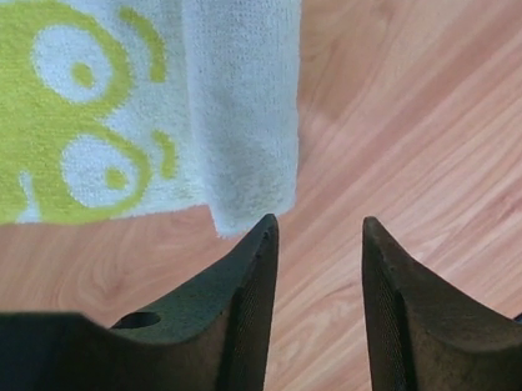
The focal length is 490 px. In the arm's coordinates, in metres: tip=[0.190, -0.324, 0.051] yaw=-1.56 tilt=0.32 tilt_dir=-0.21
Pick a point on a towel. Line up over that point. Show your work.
Towel: pixel (108, 75)
Going straight down, the gripper lands at: (312, 162)
Error right in the picture ~ -0.062 m
Error up in the picture ~ 0.044 m
Picture right, in the arm's axes = (cos(yaw), sin(yaw)) = (cos(-1.56), sin(-1.56)) = (0.011, -1.000)
Picture up, in the arm's axes = (-sin(yaw), cos(yaw)) = (1.000, 0.011)
Move = error right * picture right + error up * picture up = -0.062 * (0.011, -1.000) + 0.044 * (1.000, 0.011) = (0.043, 0.062) m
Goal = tip + move = (0.190, -0.324) + (0.043, 0.062) = (0.233, -0.262) m
Distance to move = sqrt(0.043**2 + 0.062**2) = 0.075 m
Already lined up (within 0.02 m)? 0.075 >= 0.02, so no
